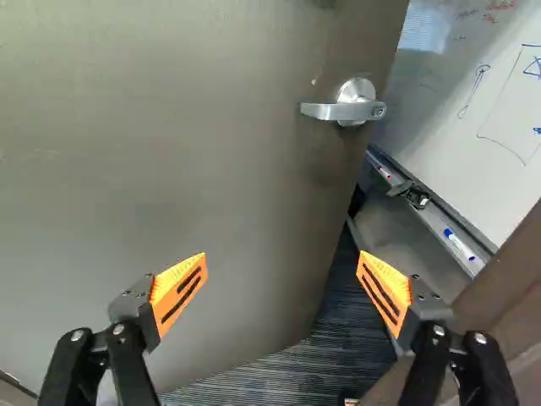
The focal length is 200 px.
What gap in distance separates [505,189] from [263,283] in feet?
2.377

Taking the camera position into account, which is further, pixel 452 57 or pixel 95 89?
pixel 452 57

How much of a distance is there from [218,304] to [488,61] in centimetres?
107.1

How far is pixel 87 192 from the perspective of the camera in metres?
0.328

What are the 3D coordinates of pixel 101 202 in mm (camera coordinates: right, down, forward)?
(-303, -16, 344)

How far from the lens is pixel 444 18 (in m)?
0.697

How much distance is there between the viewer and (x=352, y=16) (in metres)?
0.326

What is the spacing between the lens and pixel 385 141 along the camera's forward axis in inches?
41.62

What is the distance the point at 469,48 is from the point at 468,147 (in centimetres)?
32.0

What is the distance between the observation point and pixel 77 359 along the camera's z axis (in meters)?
0.088

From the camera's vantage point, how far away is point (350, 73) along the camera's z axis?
1.229 ft

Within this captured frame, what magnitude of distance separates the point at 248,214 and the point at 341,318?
898 millimetres

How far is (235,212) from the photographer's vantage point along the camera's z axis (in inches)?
17.72

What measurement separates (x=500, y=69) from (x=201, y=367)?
1.365 metres

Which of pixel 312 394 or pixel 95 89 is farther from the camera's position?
pixel 312 394

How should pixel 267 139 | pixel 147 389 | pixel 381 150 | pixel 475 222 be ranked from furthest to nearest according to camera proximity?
pixel 381 150 > pixel 475 222 > pixel 267 139 > pixel 147 389

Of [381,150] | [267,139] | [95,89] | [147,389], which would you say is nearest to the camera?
[147,389]

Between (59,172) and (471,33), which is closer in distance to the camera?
(59,172)

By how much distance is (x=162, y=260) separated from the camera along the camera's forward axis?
449mm

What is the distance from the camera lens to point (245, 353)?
0.828 m

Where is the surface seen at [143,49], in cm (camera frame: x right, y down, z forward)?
(-18.0, -21.7, 26.4)

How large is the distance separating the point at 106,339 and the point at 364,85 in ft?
1.600

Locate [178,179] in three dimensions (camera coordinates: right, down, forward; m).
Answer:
(-0.182, -0.059, 0.369)
